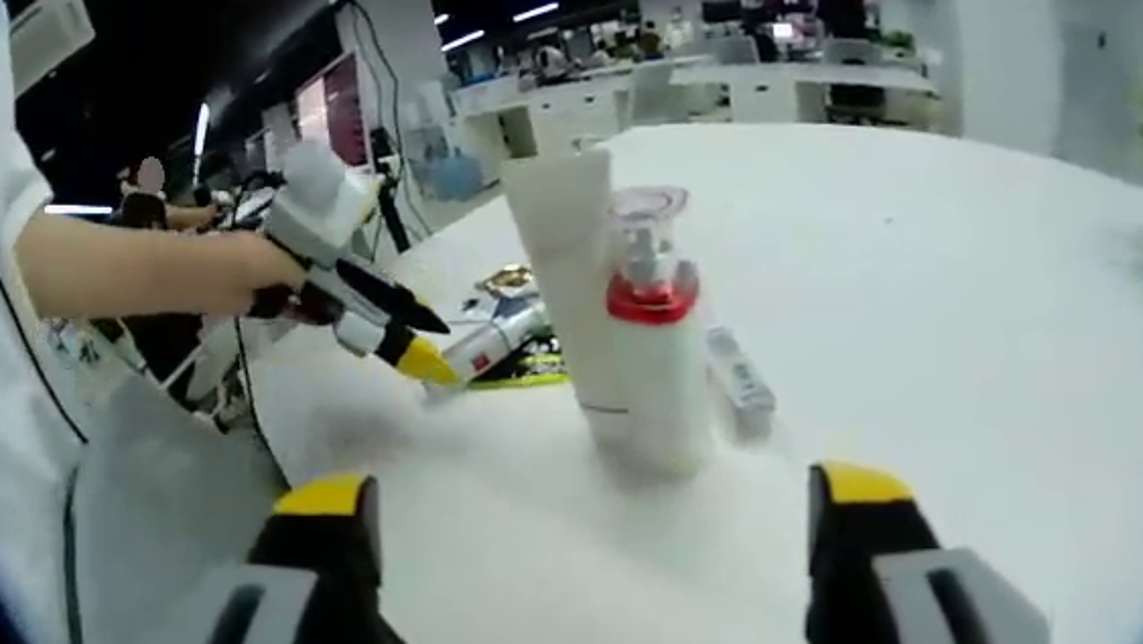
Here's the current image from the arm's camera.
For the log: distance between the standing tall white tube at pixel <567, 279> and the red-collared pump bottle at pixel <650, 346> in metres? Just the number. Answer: 0.058
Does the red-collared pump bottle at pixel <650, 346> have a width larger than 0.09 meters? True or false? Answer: False
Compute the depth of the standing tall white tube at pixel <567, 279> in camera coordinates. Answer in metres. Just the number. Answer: 0.218
